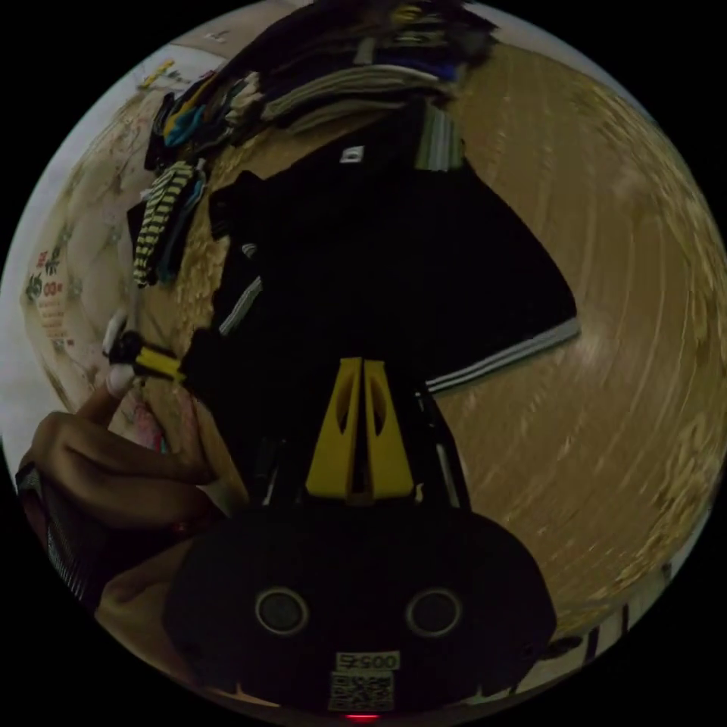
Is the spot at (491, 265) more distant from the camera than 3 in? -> Yes
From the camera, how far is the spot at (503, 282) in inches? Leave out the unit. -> 5.8
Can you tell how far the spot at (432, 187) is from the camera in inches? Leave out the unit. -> 6.1
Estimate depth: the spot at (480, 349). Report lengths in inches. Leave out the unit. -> 6.4
